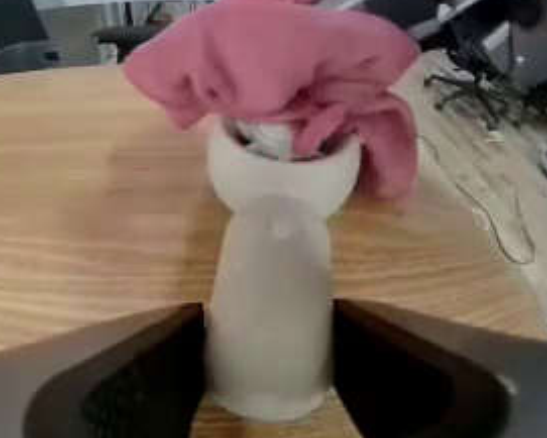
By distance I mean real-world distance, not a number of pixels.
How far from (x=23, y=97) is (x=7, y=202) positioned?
0.138m

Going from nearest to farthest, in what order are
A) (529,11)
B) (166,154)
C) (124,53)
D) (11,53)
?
(529,11) < (166,154) < (11,53) < (124,53)

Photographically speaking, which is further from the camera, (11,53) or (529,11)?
(11,53)

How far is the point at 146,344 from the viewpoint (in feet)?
0.235

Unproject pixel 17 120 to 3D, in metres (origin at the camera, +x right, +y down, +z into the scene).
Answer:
(-0.206, -0.070, 0.192)

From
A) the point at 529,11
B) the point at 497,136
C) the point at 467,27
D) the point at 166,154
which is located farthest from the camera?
the point at 497,136

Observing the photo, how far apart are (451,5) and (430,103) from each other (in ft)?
7.988

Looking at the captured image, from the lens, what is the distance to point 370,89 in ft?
0.370

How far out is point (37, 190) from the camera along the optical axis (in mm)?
153

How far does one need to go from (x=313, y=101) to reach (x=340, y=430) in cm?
12.4

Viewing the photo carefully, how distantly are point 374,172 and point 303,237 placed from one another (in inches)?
2.95

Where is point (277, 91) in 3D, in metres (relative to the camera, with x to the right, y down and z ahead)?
(0.001, -0.047, 0.105)

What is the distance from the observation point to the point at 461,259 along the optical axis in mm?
149

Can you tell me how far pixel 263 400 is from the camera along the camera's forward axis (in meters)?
0.087

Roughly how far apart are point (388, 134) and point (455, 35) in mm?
66

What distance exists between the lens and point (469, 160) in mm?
1634

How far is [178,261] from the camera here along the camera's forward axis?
0.138 metres

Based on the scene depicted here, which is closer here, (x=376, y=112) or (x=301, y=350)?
(x=301, y=350)

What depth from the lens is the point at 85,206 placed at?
151mm

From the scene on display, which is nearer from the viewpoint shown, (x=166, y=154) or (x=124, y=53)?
(x=166, y=154)

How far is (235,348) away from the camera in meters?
0.091

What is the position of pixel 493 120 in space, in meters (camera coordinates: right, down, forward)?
(1.689, -0.693, 1.937)
